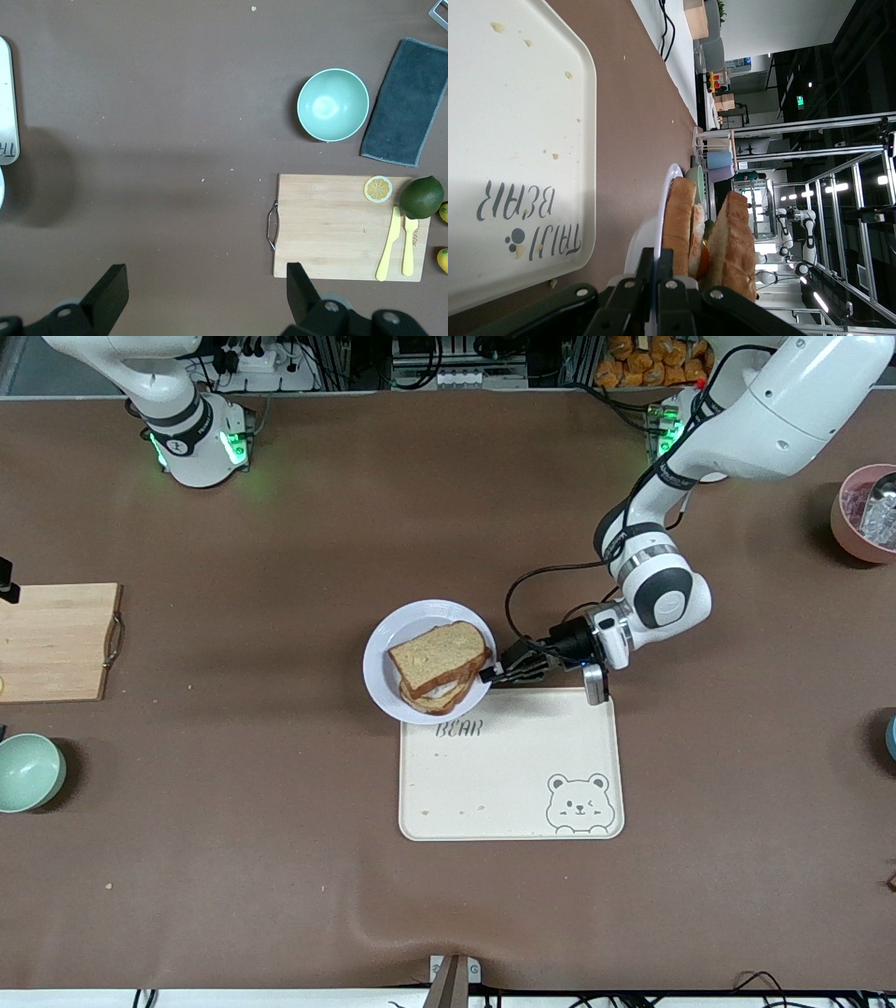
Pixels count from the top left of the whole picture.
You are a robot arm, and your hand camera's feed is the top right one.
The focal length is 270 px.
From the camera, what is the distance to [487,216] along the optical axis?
0.654 feet

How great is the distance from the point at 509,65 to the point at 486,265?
16.2 centimetres

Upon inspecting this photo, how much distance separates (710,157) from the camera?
1.18 metres

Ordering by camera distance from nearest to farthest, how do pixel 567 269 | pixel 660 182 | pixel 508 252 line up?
pixel 508 252 → pixel 567 269 → pixel 660 182

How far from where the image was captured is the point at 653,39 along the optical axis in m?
0.71

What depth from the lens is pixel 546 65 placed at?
276 millimetres

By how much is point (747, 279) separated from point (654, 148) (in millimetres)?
474

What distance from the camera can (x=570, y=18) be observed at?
32.9 cm

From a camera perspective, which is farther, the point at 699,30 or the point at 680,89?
the point at 699,30

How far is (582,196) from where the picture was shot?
0.32 meters

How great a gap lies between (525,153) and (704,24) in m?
1.43

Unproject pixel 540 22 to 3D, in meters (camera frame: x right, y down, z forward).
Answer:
(-0.134, -0.150, 0.270)

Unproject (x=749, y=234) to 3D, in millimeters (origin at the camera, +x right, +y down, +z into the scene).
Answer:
(58, 49, 210)

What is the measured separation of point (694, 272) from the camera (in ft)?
0.63

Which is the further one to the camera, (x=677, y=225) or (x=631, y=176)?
(x=631, y=176)

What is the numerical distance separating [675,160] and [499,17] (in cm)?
63.1

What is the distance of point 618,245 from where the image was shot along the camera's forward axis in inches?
16.18
